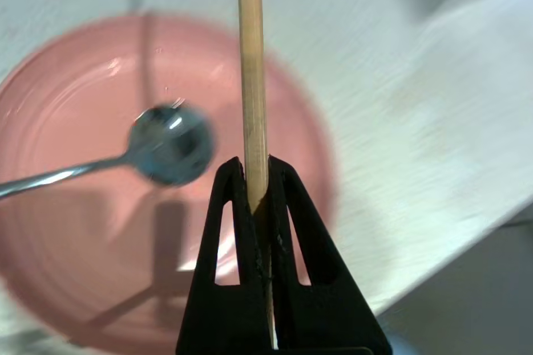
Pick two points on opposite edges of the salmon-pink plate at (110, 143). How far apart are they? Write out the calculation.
Actual span ≈ 18.1 cm
Edges: (46, 325), (155, 16)
Span in pixels = √((155 - 46)² + (325 - 16)²) = 328 px
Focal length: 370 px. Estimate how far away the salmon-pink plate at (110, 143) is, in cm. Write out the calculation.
Depth = focal length × actual span / span in pixels = 370 × 18.1 / 328 = 20.4 cm
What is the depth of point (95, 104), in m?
0.222
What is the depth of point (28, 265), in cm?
19.0
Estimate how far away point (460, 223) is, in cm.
25.1
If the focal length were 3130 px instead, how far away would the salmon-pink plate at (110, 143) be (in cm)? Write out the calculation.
Depth = focal length × actual span / span in pixels = 3130 × 18.1 / 328 = 172.7 cm
